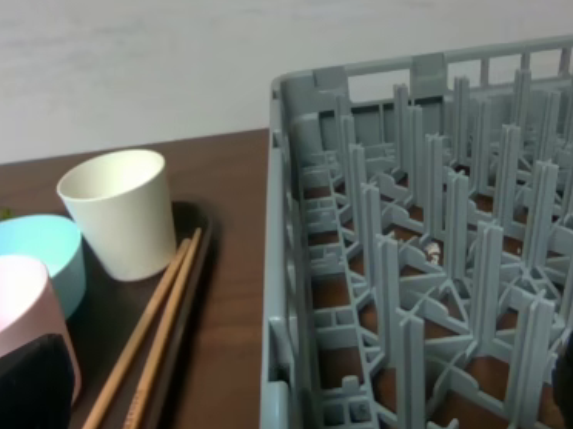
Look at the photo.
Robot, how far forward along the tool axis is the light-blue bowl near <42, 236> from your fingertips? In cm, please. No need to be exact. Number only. 27
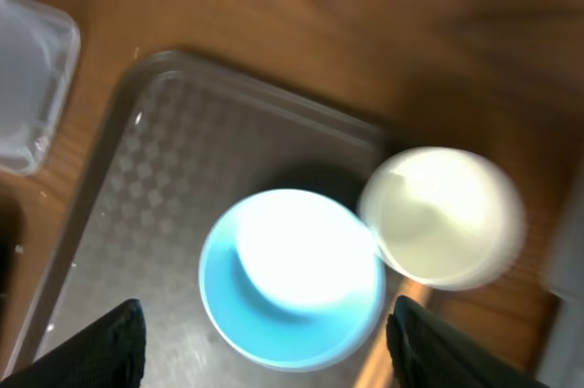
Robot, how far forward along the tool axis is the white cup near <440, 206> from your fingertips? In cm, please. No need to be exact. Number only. 12
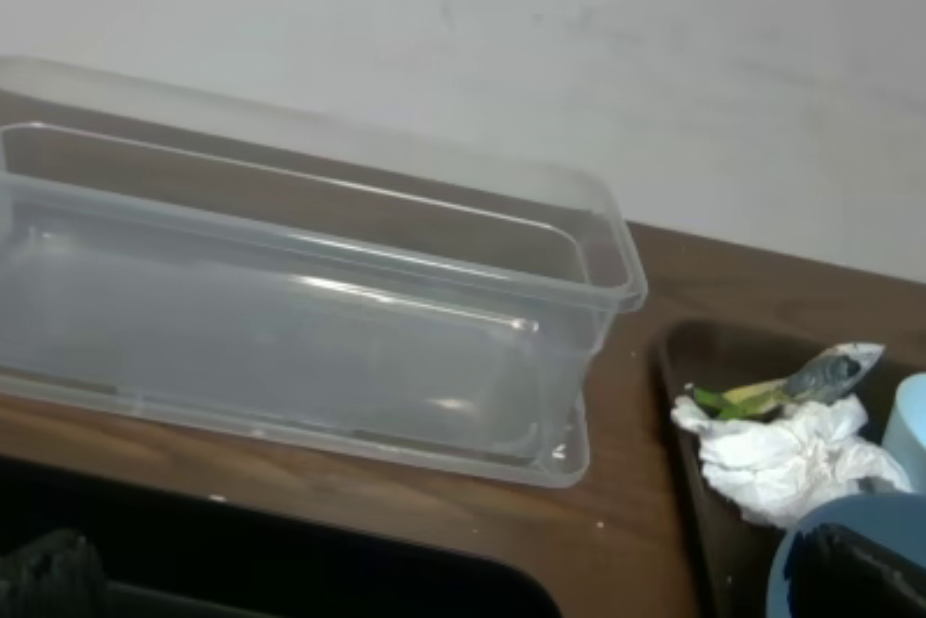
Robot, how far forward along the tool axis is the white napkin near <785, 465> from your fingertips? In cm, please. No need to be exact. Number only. 21
